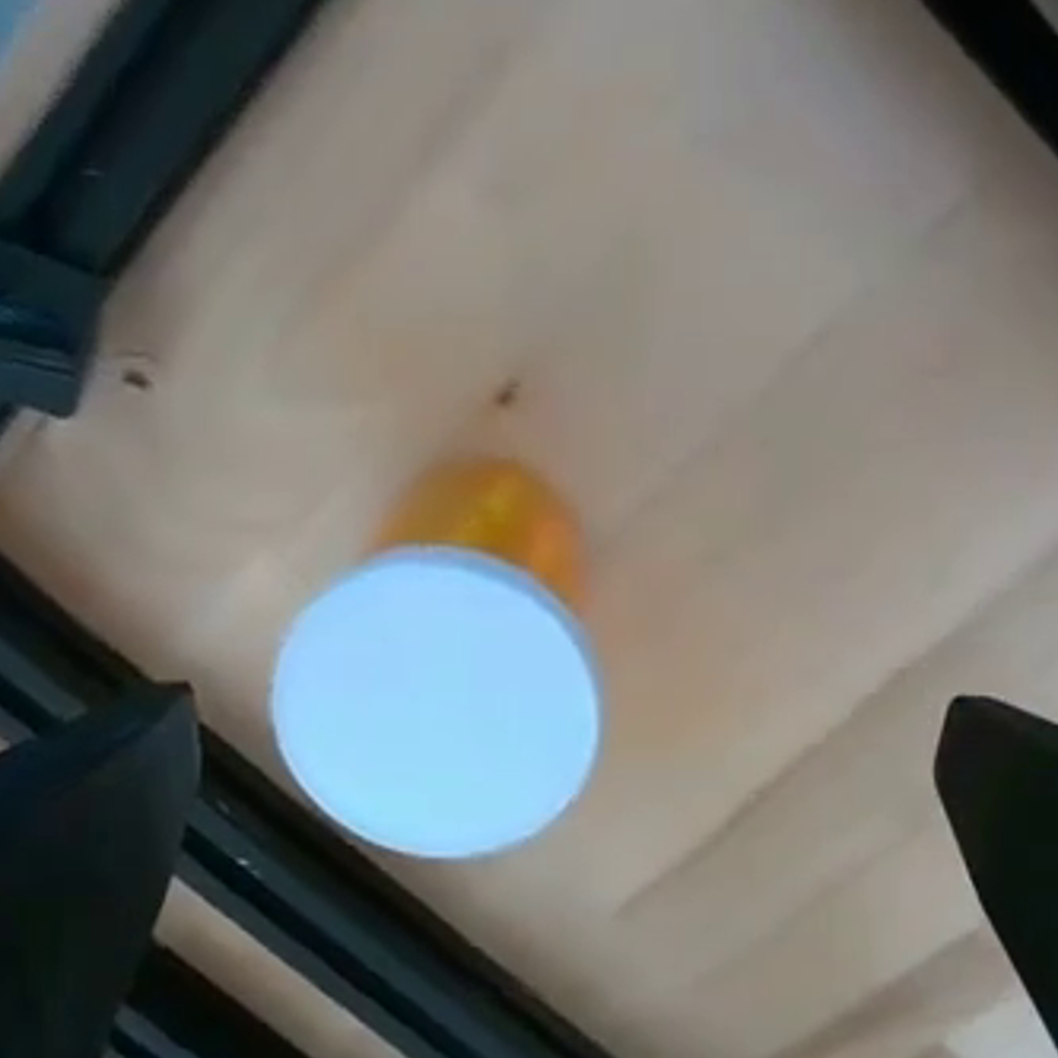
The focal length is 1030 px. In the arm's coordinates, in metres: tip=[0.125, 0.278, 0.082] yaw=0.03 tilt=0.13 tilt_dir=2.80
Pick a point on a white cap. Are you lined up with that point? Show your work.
White cap: at (440, 668)
Where the gripper would land: (581, 650)
Gap right in the image ~ -0.019 m
Gap up in the image ~ -0.002 m
Image right, in the arm's axes = (cos(yaw), sin(yaw)) = (cos(0.03), sin(0.03)) = (1.000, 0.030)
Image up, in the arm's axes = (-sin(yaw), cos(yaw)) = (-0.030, 1.000)
Move = gap right * image right + gap up * image up = -0.019 * (1.000, 0.030) + (-0.002) * (-0.030, 1.000) = (-0.019, -0.003) m
Target = tip + move = (0.125, 0.278) + (-0.019, -0.003) = (0.106, 0.275) m
Distance to move = sqrt((-0.019)**2 + (-0.003)**2) = 0.019 m
Lined up (within 0.02 m)? 0.019 < 0.02, so yes
